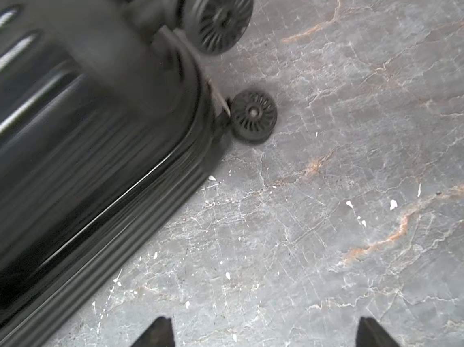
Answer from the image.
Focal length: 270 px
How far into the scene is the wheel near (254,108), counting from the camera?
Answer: 326 mm
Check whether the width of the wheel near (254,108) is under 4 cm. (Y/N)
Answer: N
